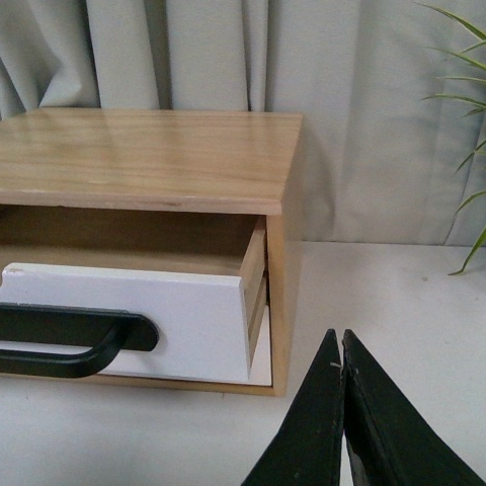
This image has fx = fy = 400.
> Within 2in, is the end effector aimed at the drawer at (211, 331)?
no
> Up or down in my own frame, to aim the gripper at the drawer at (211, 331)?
down
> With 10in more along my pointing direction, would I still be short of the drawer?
no
